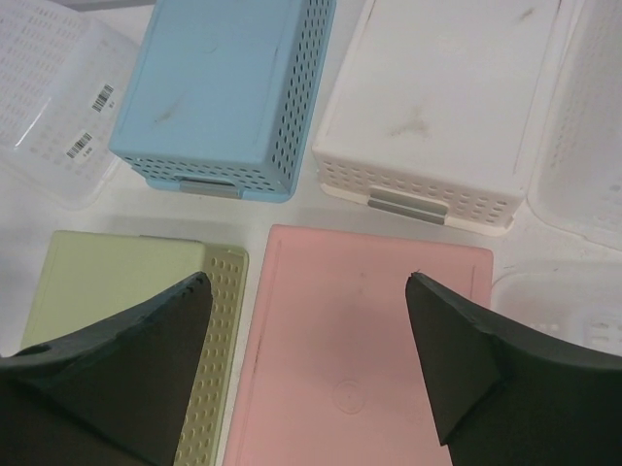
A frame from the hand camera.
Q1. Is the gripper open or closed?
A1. Open

Q2. How far back from the lens is the point at (477, 137)?
A2. about 0.319 meters

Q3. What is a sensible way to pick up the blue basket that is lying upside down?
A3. Grip it firmly by opposite sides and lift it straight up.

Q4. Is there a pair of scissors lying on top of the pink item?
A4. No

